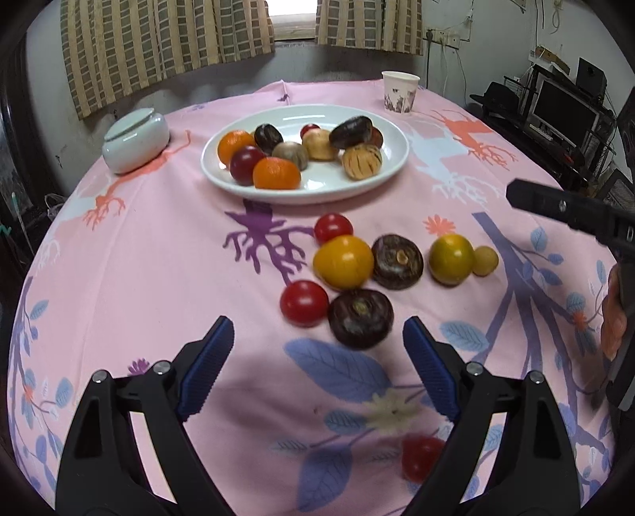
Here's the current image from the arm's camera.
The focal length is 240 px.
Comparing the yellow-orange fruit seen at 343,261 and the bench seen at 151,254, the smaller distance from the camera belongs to the yellow-orange fruit.
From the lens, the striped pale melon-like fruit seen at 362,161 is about 223 millimetres away.
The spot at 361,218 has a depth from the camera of 221 millimetres.
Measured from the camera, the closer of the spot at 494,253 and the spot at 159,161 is the spot at 494,253.
